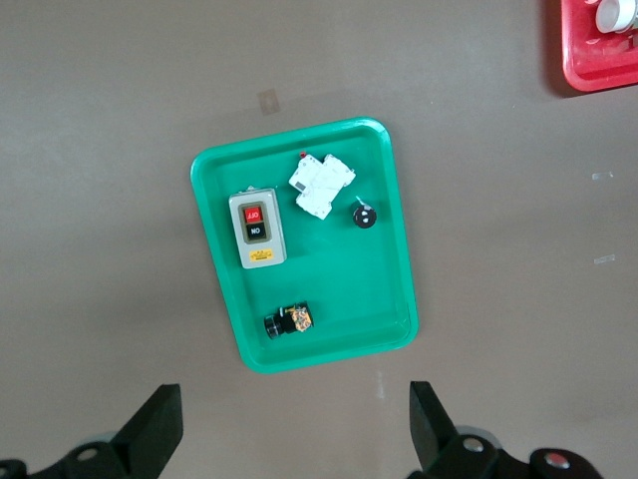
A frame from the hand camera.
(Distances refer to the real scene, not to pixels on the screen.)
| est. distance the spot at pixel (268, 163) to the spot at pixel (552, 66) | 394 millimetres |
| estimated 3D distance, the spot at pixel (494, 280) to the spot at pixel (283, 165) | 354 millimetres |
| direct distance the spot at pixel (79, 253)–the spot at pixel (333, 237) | 364 millimetres |
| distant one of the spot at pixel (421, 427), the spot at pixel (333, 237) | the spot at pixel (333, 237) |
